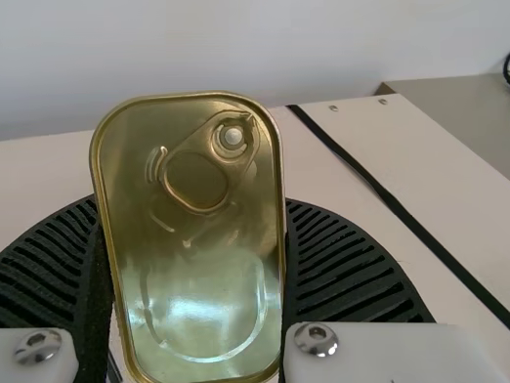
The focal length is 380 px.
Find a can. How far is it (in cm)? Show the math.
Position in the image: (186, 165)
Endpoints: (108, 251), (283, 235)
Apparent size = √((283 - 108)² + (251 - 235)²) = 176 px
Real size ≈ 4.9 cm
Depth = focal length · real size / apparent size = 380 · 4.9 / 176 = 10.6 cm
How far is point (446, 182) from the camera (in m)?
0.554
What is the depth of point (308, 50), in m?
0.579
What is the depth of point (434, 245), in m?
0.442
